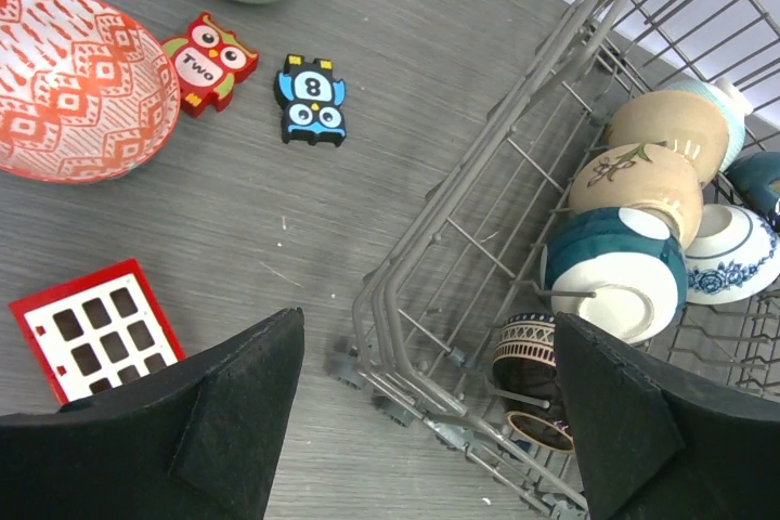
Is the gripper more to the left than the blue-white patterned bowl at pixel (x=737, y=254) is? Yes.
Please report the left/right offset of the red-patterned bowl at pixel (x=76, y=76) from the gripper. Left by 23 centimetres.
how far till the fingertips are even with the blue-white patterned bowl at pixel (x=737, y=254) 20 centimetres.
